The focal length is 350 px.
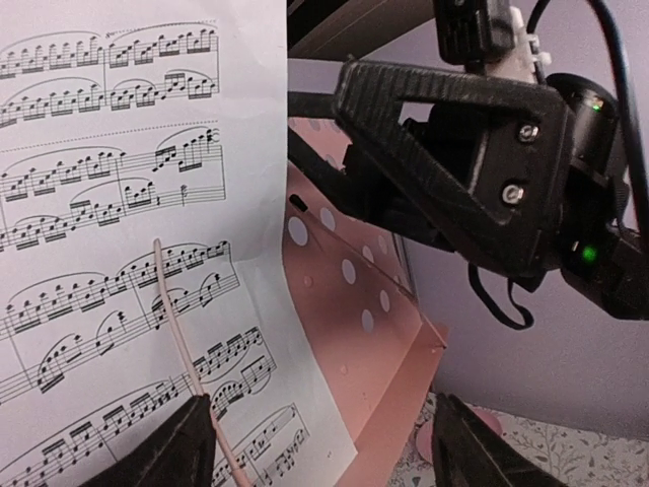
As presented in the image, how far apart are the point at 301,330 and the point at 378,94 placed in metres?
0.15

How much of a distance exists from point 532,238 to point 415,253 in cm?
80.0

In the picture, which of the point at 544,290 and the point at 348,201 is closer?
the point at 348,201

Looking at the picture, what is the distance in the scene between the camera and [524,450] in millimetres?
546

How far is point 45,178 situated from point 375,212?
0.15 m

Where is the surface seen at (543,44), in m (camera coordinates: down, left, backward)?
(-0.356, -0.403, -0.472)

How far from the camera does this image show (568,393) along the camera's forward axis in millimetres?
587

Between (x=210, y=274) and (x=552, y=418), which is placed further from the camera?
(x=552, y=418)

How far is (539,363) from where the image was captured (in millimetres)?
642

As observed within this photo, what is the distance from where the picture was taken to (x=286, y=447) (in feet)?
0.51

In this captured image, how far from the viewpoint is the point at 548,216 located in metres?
0.10

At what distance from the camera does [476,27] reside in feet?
0.42

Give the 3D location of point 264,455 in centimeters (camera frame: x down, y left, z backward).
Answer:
(10.5, 2.8, -14.5)

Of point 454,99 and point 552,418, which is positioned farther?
point 552,418

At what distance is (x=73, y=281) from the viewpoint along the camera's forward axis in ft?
0.33

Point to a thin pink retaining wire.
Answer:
[182,340]

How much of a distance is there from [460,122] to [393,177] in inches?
2.70

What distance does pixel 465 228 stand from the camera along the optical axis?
0.09m
